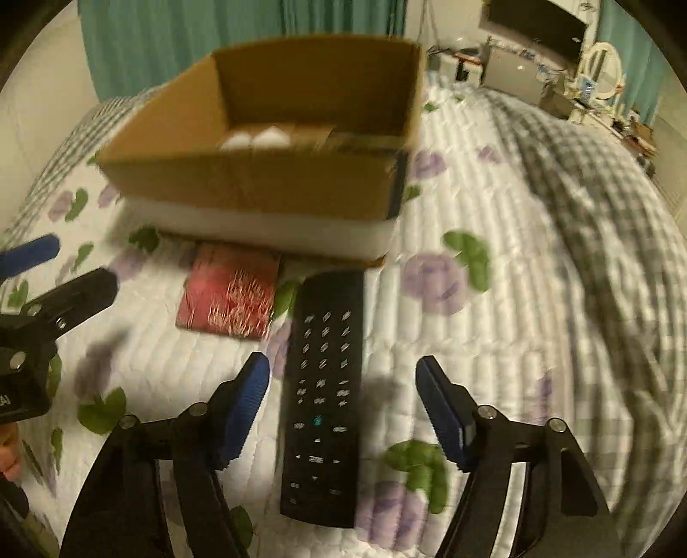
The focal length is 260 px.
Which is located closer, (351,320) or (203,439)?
(203,439)

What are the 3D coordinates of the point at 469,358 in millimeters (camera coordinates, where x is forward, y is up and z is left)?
(131, -38, -70)

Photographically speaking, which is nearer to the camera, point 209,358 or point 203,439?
point 203,439

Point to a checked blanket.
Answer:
[601,214]

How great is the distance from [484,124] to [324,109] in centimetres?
18.9

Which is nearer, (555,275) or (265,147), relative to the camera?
(265,147)

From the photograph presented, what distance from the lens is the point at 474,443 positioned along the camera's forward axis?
0.063 metres

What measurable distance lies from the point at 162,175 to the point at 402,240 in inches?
6.34

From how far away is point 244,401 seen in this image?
84 millimetres

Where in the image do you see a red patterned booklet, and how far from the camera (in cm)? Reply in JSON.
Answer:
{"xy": [232, 295], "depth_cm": 17.0}

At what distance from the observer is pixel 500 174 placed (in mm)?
191

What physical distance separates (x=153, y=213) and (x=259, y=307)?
0.377ft

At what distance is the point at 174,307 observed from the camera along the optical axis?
0.164 meters

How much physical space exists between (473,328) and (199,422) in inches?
5.58

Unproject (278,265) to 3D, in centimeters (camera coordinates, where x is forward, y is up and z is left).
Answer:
(18.6, 1.7, 4.6)

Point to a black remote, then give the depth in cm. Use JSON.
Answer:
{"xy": [324, 394], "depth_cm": 12.9}

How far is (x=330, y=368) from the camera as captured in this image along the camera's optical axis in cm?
13.5

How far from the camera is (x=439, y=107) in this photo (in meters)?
0.262

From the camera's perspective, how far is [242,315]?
164 mm

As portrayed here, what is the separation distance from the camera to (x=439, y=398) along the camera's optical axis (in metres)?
0.084
